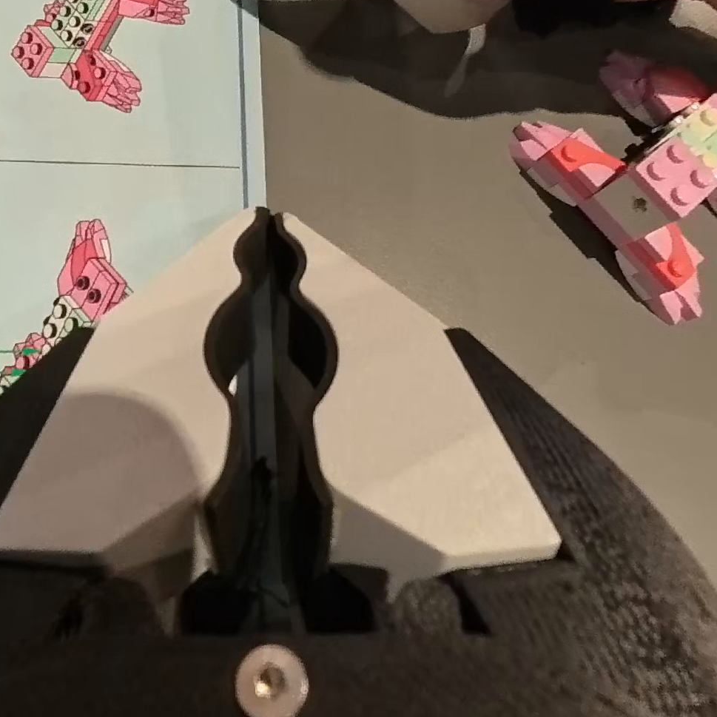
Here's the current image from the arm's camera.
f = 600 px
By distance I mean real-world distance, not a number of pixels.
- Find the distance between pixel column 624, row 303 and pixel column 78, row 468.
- About 6.0 in, straight-line.
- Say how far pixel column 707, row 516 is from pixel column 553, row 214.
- Just about 3.4 in.
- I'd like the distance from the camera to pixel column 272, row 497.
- Roughly 5.5 in.
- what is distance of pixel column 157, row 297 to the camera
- Its depth is about 3.9 in.
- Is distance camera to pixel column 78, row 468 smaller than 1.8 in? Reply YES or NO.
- NO.
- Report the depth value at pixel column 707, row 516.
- I'd say 6.7 in.
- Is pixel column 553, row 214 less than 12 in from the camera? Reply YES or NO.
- YES.
